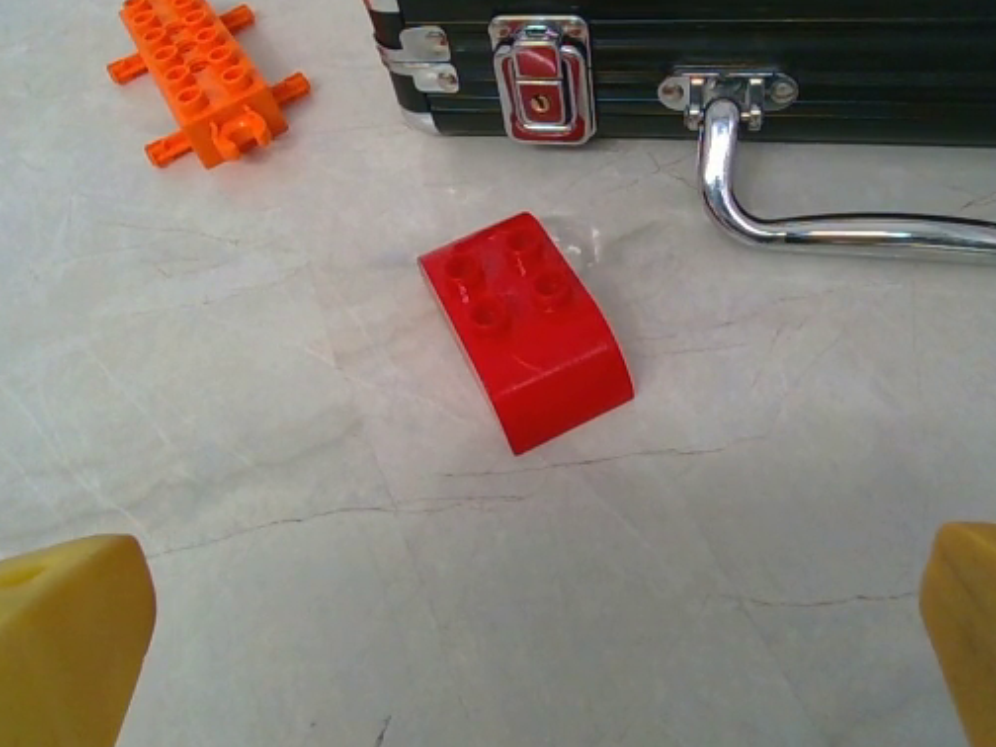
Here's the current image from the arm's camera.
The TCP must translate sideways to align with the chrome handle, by 96 millimeters right.
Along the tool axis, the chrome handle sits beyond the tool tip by 110 millimeters.
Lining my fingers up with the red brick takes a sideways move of 1 millimeter left.
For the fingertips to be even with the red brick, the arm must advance 88 millimeters.
